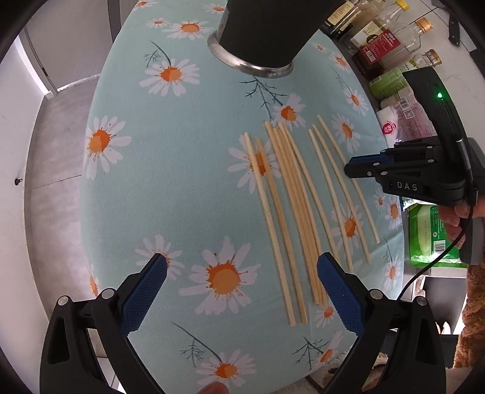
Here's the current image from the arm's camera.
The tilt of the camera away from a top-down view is 21 degrees.
